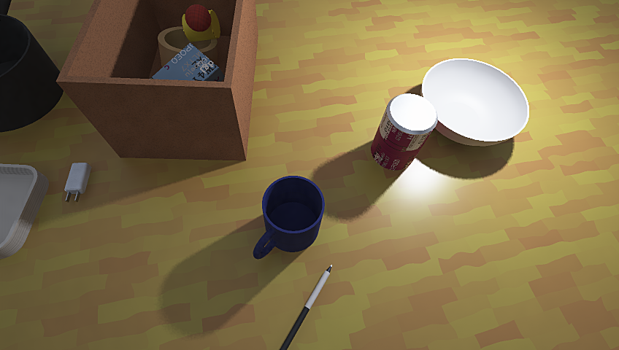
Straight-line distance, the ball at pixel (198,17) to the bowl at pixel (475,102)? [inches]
~20.0 inches.
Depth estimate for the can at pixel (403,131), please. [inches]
~18.2 inches.
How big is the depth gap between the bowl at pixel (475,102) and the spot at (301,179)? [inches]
~7.3 inches.
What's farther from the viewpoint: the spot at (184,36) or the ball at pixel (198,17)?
The spot at (184,36).
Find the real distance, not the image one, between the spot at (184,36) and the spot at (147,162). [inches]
~9.6 inches.
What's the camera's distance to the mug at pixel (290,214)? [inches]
~19.8 inches.
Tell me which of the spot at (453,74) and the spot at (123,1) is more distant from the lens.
The spot at (453,74).
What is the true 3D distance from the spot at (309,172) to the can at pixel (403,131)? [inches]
~6.4 inches.
